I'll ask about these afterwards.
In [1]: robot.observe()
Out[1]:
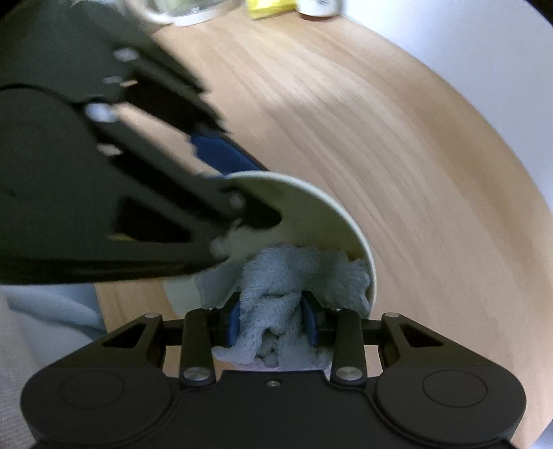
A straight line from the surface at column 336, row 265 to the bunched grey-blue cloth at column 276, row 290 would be 1.3 inches long.
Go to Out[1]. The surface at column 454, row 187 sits 7.9 inches from the camera.
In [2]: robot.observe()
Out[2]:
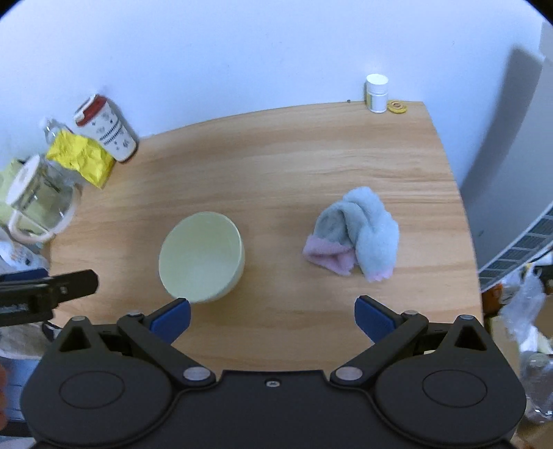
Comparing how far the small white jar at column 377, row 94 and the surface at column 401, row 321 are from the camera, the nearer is the surface at column 401, row 321.
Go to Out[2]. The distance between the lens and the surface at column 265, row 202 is 15.1 inches.
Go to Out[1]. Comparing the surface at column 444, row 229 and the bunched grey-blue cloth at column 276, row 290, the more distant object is the surface at column 444, row 229.
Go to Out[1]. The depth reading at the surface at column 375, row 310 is 7.0 inches.
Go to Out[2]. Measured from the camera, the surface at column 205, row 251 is 12.2 inches away.
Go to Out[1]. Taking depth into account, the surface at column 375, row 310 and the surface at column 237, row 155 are 5.8 inches apart.
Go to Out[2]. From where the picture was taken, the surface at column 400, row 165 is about 13.7 inches away.
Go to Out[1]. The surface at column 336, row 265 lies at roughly 4.8 inches from the camera.
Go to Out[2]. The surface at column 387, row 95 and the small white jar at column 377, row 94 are 0.9 inches apart.
